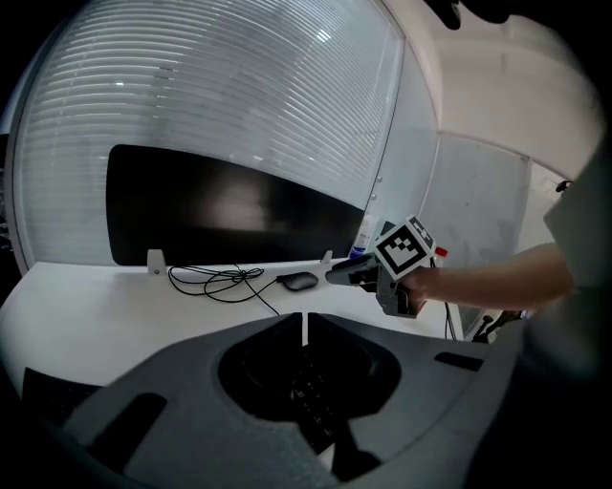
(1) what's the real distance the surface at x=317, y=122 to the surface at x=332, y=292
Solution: 51.3 centimetres
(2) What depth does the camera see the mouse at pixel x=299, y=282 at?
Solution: 37.6 centimetres
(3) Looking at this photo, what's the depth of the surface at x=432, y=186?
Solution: 135.6 centimetres
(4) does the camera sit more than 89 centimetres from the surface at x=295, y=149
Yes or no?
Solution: No
